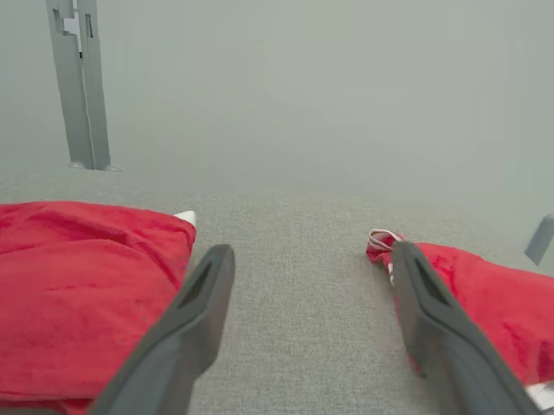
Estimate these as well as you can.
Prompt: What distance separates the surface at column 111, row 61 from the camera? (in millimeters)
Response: around 696 millimeters

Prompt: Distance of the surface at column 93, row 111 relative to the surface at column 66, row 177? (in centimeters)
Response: around 34.6 centimeters

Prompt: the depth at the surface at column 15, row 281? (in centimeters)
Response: around 22.1 centimeters

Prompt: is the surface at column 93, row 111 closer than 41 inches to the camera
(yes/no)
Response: yes

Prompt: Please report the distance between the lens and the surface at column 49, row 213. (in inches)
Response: around 10.5 inches

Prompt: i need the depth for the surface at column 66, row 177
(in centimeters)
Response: around 44.0 centimeters

